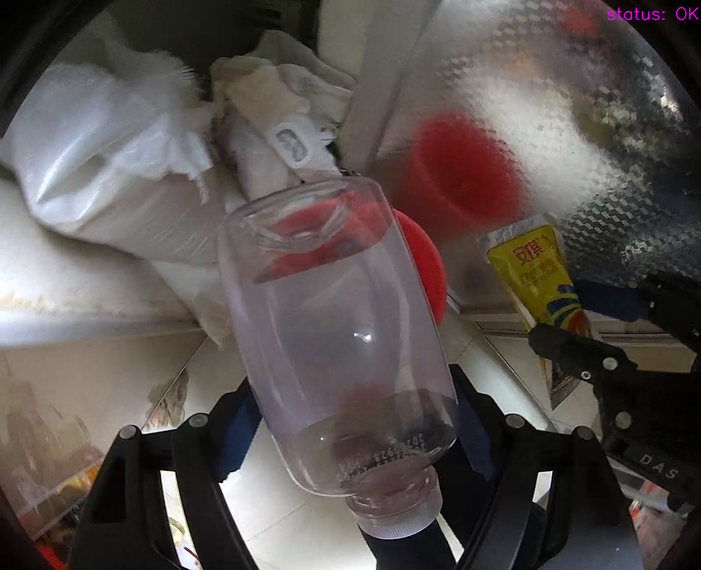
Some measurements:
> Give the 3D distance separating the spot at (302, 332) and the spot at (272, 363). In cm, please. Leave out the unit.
1.3
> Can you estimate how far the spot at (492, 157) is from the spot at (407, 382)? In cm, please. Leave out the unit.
21.1
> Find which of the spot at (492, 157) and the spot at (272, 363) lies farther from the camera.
spot at (492, 157)
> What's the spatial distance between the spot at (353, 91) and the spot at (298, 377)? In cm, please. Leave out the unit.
27.9
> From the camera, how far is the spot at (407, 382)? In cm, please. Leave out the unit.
7.5
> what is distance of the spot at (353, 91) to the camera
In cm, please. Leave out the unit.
22.3
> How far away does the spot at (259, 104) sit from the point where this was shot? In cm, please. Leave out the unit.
22.7
